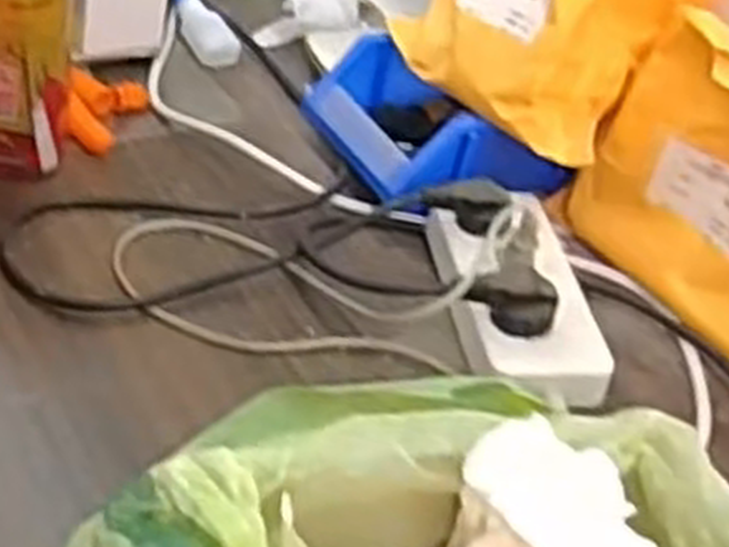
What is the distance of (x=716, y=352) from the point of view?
2.395 feet

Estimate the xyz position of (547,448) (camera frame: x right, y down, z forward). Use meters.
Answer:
(0.071, 0.068, 0.488)

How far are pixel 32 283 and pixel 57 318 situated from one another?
33 mm

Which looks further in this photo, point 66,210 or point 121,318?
point 66,210

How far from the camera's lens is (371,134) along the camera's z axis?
2.552 feet

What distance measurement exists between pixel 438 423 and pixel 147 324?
21.0 centimetres

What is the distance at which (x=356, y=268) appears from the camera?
74.1cm

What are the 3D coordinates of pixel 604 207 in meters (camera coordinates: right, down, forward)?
(0.151, -0.044, 0.782)

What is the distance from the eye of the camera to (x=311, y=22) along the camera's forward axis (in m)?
0.914

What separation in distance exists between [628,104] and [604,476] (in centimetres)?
31.7

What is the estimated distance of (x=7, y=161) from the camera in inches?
28.45

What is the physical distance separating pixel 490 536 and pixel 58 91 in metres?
0.389

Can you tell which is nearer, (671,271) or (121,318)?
(121,318)

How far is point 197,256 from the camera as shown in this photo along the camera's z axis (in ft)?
2.342

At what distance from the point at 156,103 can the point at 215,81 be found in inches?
2.46

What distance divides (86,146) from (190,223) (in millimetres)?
100

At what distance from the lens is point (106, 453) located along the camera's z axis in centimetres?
58.0

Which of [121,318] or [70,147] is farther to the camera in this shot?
[70,147]

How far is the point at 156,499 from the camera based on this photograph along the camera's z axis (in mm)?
432

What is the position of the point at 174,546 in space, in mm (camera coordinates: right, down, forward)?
(-68, 97, 418)

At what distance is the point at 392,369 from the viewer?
677 millimetres
